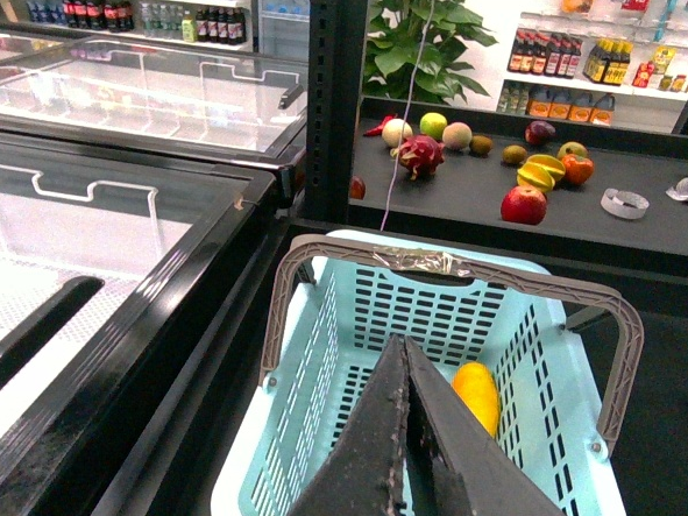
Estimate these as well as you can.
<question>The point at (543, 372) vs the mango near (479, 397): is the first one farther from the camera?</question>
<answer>No</answer>
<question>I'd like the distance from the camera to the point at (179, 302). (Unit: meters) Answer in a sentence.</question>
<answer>From the viewpoint of this photo, the point at (179, 302) is 0.536 m away.</answer>
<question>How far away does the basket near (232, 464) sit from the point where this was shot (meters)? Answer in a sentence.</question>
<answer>Relative to the camera, the basket near (232, 464) sits at a depth of 0.343 m.</answer>
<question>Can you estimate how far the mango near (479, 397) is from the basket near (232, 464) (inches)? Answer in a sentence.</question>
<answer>The basket near (232, 464) and the mango near (479, 397) are 13.4 in apart.</answer>
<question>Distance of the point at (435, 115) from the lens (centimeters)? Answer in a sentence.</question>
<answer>In camera coordinates, the point at (435, 115) has a depth of 145.8 cm.</answer>
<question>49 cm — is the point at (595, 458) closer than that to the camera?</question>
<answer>Yes</answer>
